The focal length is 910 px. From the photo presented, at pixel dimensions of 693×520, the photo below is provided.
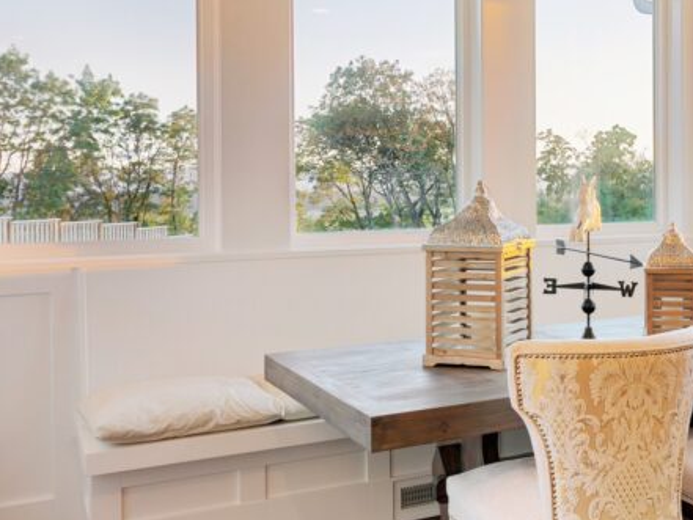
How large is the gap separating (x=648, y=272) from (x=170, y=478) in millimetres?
1686

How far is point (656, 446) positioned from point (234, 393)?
1639 millimetres

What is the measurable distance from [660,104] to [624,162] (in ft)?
1.24

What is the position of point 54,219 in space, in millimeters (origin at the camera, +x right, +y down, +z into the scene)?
(-1025, -155, 3505)

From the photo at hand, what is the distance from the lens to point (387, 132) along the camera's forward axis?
396 cm

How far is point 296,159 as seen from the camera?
12.5 ft

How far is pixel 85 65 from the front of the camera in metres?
3.52

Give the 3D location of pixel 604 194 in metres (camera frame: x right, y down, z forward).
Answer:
(1.28, -0.33, 4.41)

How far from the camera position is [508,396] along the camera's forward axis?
7.57 feet

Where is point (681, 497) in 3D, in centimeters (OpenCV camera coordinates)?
(88, 62, 233)

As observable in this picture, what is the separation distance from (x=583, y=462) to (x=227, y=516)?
1.58 m

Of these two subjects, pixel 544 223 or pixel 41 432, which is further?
pixel 544 223

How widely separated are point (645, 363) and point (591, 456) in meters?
0.24

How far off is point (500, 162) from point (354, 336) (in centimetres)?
102

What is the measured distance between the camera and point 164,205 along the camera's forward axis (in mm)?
3647

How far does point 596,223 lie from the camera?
276cm

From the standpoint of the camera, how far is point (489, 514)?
7.52 feet

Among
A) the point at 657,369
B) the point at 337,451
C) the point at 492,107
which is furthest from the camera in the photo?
the point at 492,107

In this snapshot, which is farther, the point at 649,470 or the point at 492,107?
the point at 492,107

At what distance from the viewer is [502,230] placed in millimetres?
2617

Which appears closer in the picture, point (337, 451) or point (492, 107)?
point (337, 451)

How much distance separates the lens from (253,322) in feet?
12.1

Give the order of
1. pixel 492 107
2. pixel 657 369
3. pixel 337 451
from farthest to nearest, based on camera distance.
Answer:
pixel 492 107 → pixel 337 451 → pixel 657 369
